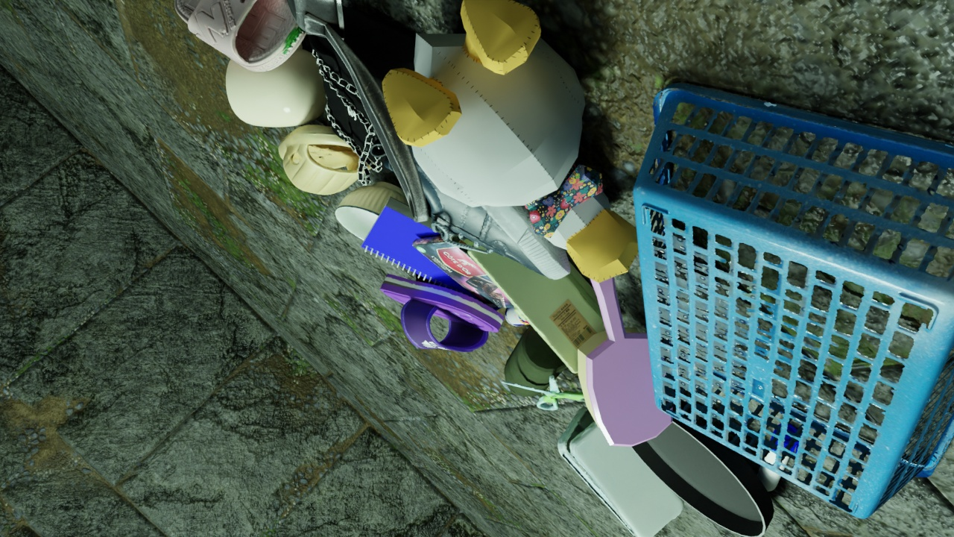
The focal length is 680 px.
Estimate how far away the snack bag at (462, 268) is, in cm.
84.4
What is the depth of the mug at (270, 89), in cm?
82.4
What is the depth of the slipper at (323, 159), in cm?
90.4
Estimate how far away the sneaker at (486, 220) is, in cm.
69.0
